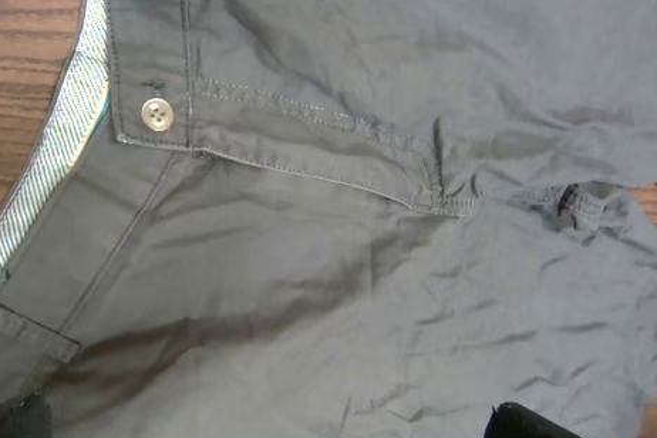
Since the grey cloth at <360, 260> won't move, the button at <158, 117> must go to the right in the image to meet it.
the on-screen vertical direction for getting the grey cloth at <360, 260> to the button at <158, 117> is up
